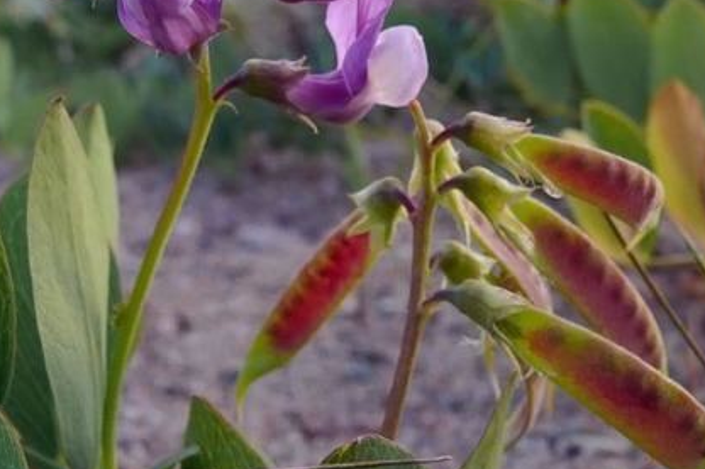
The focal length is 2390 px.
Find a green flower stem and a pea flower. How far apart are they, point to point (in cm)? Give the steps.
Green flower stem: pixel (153, 261), depth ≈ 25.7 cm
Pea flower: pixel (355, 61), depth ≈ 25.1 cm
Difference across the image ≈ 3.0 cm
Depth difference = 25.7 − 25.1 = 0.6 cm
Distance = √(difference across the image² + depth difference²) = √(3.0² + 0.6²) = 3.1 cm
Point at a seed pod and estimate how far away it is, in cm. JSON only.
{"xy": [602, 380], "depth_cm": 24.7}
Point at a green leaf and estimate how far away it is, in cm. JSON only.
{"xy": [70, 285], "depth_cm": 25.8}
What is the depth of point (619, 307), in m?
0.26
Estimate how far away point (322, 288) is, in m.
0.28
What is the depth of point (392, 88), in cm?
25.1
